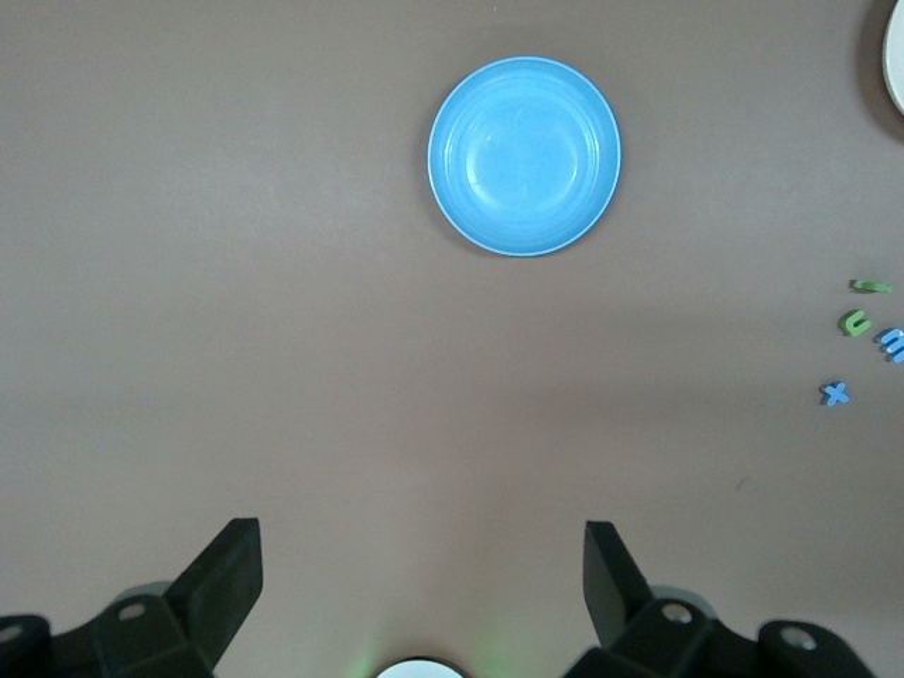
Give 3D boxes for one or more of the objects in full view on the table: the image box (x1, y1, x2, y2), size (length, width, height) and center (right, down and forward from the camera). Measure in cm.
- blue plate: [428, 56, 620, 256], [19.6, 19.5, 2.0], [7.6, -19.1, 58.3] cm

